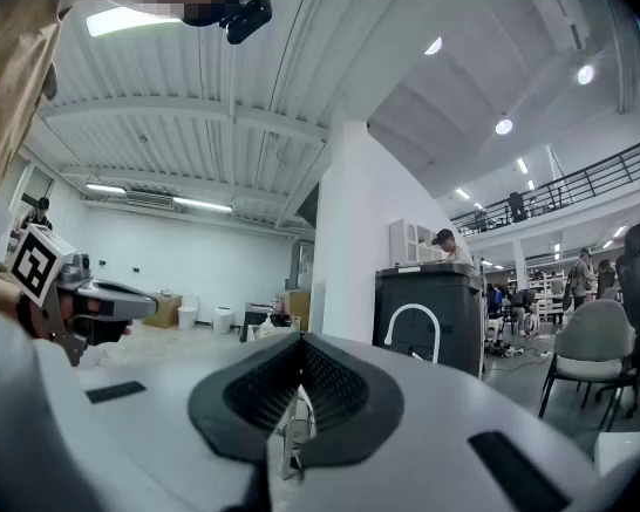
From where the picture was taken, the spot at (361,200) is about 115 cm away.
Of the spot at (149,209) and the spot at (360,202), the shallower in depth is the spot at (360,202).
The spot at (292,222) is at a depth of 396 cm.
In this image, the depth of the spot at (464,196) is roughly 495 cm.
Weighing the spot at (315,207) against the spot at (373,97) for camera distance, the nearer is the spot at (373,97).
